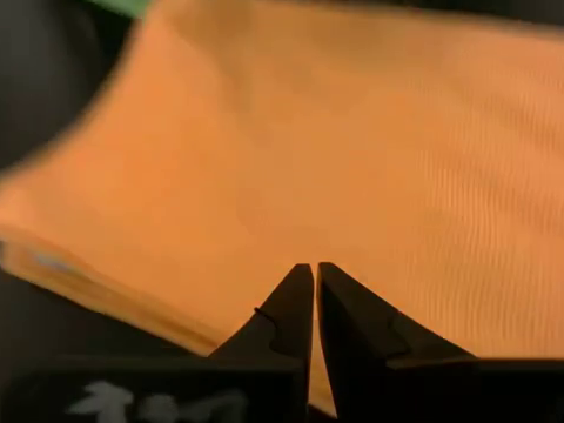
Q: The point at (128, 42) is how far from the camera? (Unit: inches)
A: 9.1 inches, roughly.
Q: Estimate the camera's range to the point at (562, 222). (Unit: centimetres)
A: It's 14.7 centimetres away.
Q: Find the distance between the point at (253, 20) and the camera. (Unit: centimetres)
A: That's 21.9 centimetres.
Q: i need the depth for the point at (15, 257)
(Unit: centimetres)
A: Roughly 16.1 centimetres from the viewpoint.
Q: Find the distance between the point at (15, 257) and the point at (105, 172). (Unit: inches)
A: Roughly 2.1 inches in a straight line.
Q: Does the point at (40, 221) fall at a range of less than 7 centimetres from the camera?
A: Nope
